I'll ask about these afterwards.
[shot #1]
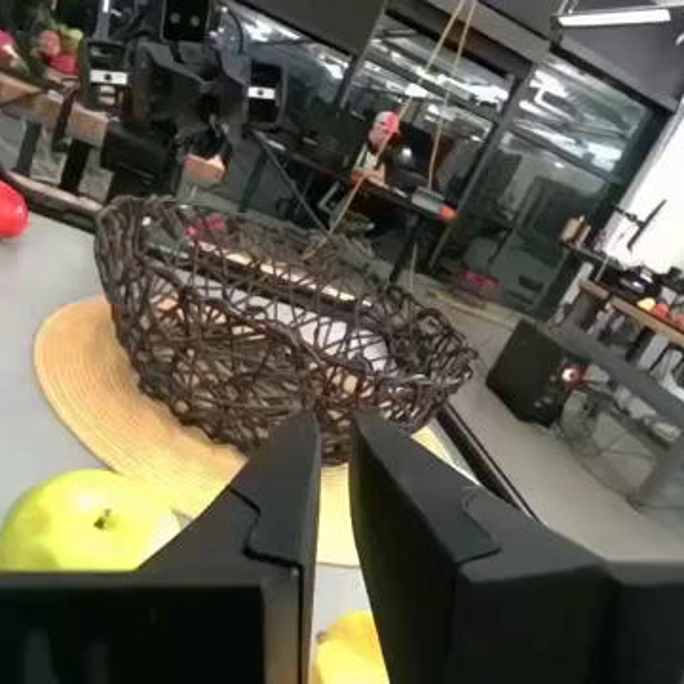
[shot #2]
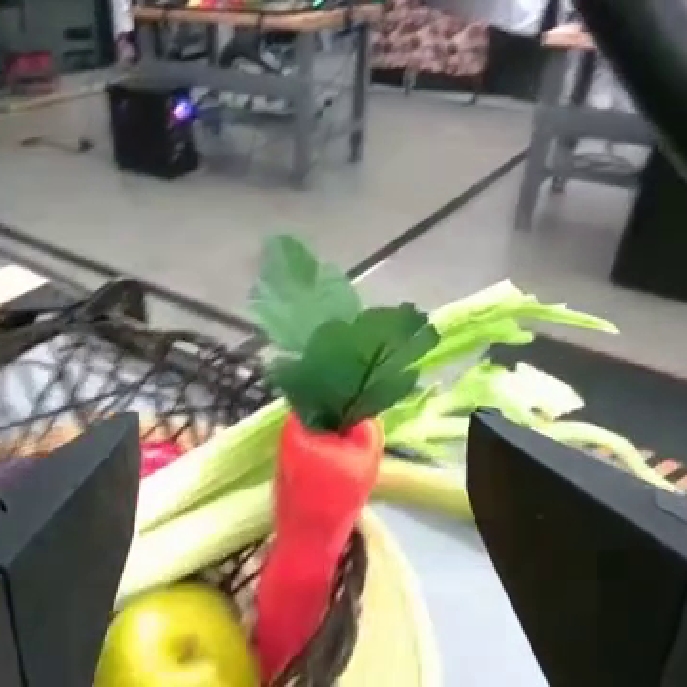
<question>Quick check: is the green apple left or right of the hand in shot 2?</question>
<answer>left</answer>
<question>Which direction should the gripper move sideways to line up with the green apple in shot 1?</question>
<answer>left</answer>
